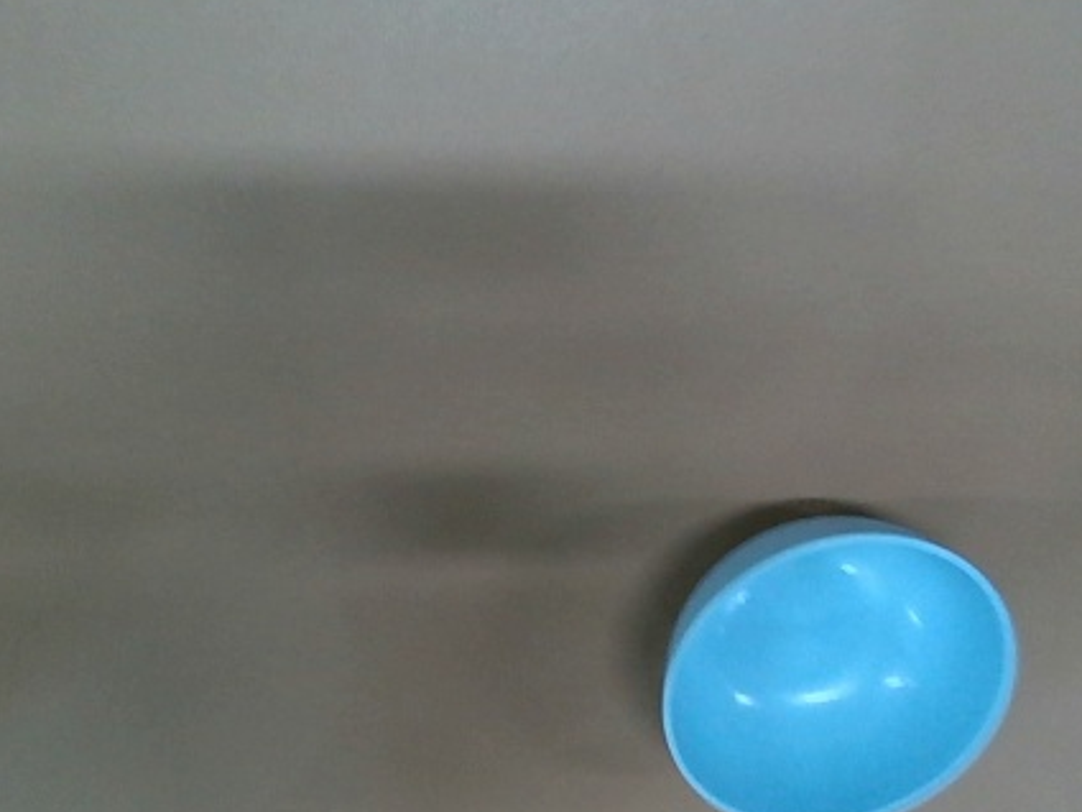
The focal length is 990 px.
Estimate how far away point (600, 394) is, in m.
0.364
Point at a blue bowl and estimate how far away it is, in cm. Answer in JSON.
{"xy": [845, 652], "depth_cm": 41.3}
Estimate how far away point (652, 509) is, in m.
0.388
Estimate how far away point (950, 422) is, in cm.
38.4
